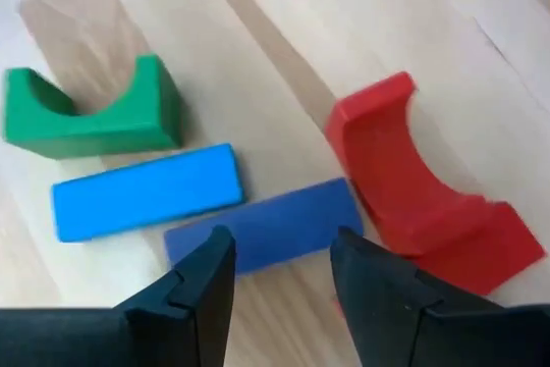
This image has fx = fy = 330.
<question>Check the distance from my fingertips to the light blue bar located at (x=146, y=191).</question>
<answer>About 5.9 cm straight-line.</answer>
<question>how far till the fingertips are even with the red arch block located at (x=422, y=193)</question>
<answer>About 2.2 cm.</answer>
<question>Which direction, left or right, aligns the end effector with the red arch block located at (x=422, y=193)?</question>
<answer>I'd say right.</answer>
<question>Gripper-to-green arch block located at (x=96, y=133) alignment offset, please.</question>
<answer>Shift 6.8 cm left and 3.2 cm up.</answer>
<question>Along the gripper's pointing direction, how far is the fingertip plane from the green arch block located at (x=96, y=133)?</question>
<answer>Approximately 2.4 cm.</answer>
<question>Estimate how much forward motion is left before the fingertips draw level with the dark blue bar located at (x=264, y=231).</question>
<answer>Roughly 1.7 cm ahead of the tips.</answer>
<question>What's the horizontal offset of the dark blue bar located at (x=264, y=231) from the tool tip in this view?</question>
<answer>Should be 0.5 cm left.</answer>
